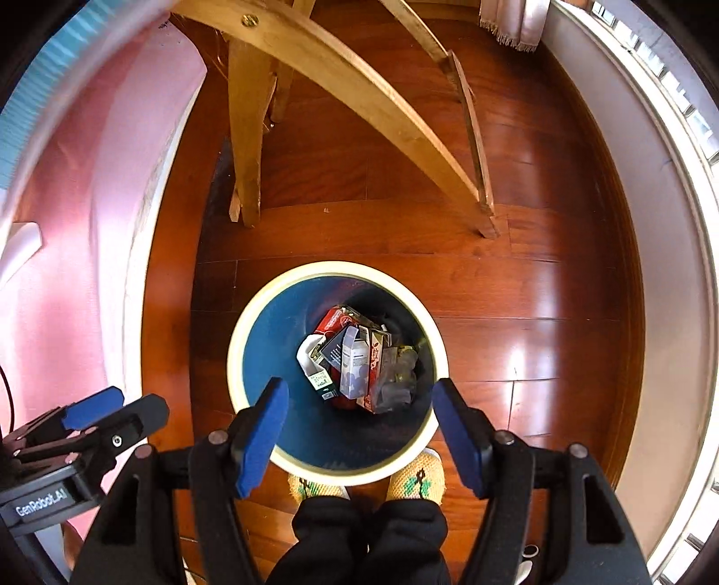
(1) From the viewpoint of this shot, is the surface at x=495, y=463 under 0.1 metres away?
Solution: yes
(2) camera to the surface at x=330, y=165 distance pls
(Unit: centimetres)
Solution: 55.9 centimetres
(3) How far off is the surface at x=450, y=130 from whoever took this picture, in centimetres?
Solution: 52.4 centimetres
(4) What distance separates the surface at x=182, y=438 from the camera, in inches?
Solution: 14.7 inches
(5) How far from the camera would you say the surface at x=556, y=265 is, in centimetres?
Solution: 46.9 centimetres
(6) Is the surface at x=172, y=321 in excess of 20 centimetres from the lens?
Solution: yes
